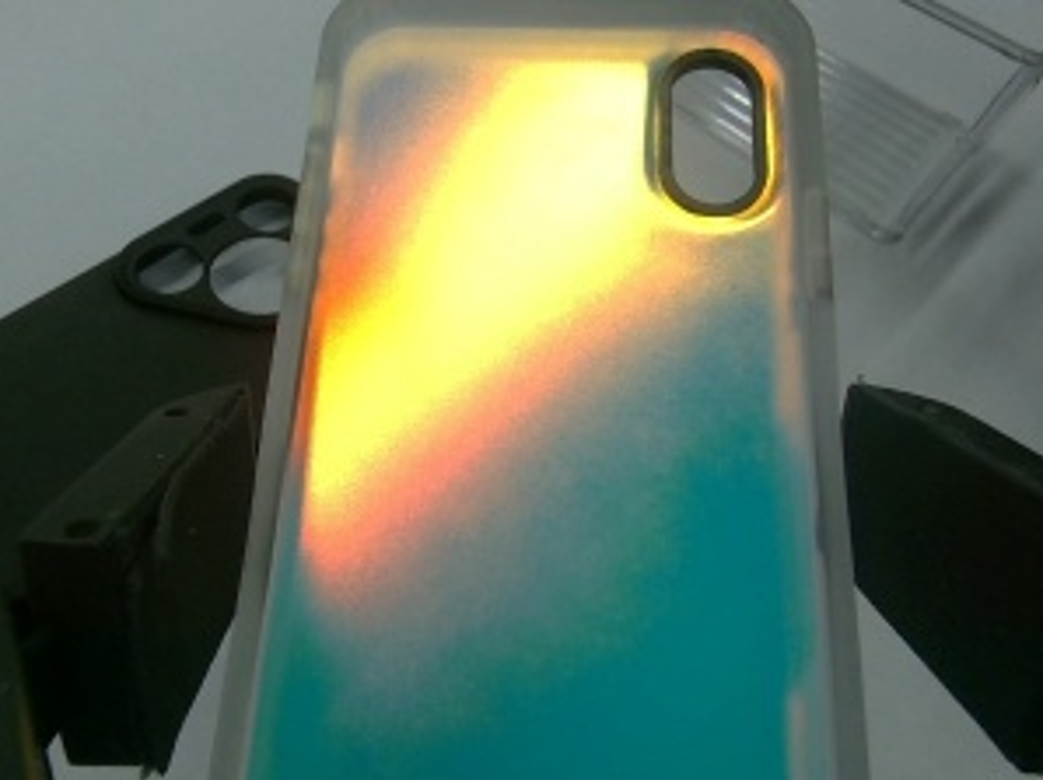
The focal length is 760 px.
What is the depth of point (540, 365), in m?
0.088
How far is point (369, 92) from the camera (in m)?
0.099
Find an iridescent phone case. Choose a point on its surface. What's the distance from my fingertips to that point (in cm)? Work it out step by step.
Where the fingertips would meet: pixel (533, 433), depth ~ 11.2 cm
Iridescent phone case: pixel (540, 655), depth ~ 7.9 cm
Ahead = object depth - fingertip depth = 7.9 - 11.2 = -3.3 cm
Right of the fingertips ~ -0.2 cm
Down from the fingertips ~ 2.3 cm
Straight-line distance = sqrt(ahead**2 + right**2 + down**2) = sqrt((-3.3)**2 + (-0.2)**2 + 2.3**2) = 4.0 cm
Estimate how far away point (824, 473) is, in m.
0.084
